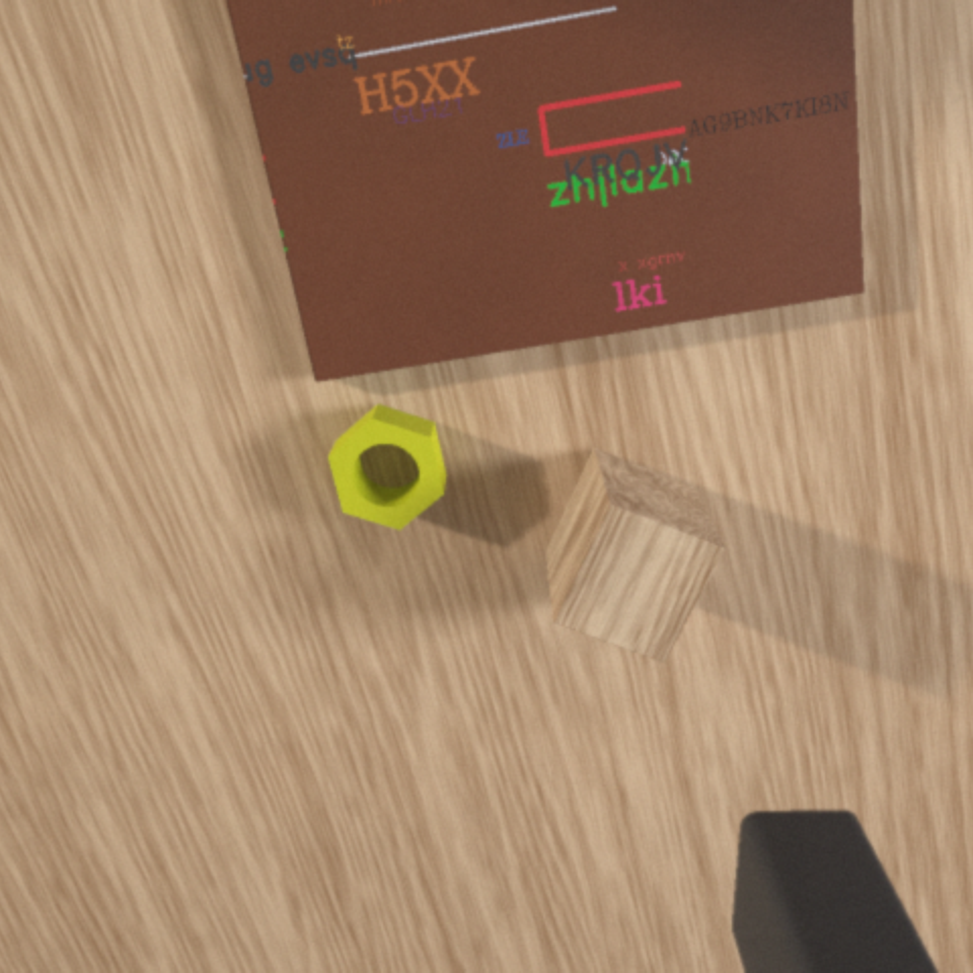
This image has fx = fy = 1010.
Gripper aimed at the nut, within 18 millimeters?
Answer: nope
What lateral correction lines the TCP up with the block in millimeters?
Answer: 66 millimeters to the right
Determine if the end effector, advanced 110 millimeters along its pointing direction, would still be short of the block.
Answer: yep
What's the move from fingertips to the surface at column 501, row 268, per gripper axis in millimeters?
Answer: 30 millimeters to the right; 32 millimeters up; 215 millimeters forward
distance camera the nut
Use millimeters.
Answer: 319 millimeters
